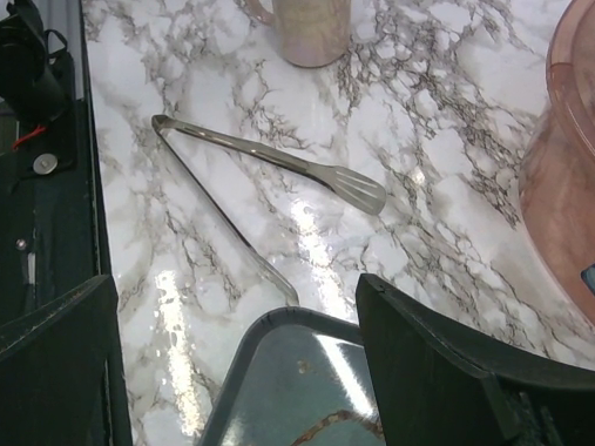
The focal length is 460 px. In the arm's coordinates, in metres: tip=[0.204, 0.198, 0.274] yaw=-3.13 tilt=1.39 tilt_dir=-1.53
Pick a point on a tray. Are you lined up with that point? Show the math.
Tray: at (292, 434)
Spot straight below the gripper: (287, 406)
Gap right in the image: about 0.004 m
Gap up in the image: about -0.022 m
Image right, in the arm's axes = (cos(yaw), sin(yaw)) = (cos(-3.13), sin(-3.13)) = (-1.000, -0.012)
Image up, in the arm's axes = (-sin(yaw), cos(yaw)) = (0.012, -1.000)
Move = gap right * image right + gap up * image up = 0.004 * (-1.000, -0.012) + (-0.022) * (0.012, -1.000) = (-0.004, 0.022) m
New position = tip + move = (0.204, 0.198) + (-0.004, 0.022) = (0.200, 0.220) m
Length of the move = sqrt((-0.004)^2 + 0.022^2) = 0.022 m
Lined up (within 0.02 m)? 0.022 >= 0.02, so no
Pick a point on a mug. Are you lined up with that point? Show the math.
Mug: at (311, 17)
Spot straight below the gripper: (287, 406)
Gap right in the image: about 0.046 m
Gap up in the image: about 0.377 m
Image right, in the arm's axes = (cos(yaw), sin(yaw)) = (cos(-3.13), sin(-3.13)) = (-1.000, -0.012)
Image up, in the arm's axes = (-sin(yaw), cos(yaw)) = (0.012, -1.000)
Move = gap right * image right + gap up * image up = 0.046 * (-1.000, -0.012) + 0.377 * (0.012, -1.000) = (-0.041, -0.378) m
New position = tip + move = (0.204, 0.198) + (-0.041, -0.378) = (0.163, -0.180) m
Length of the move = sqrt((-0.041)^2 + (-0.378)^2) = 0.380 m
Lined up (within 0.02 m)? 0.380 >= 0.02, so no
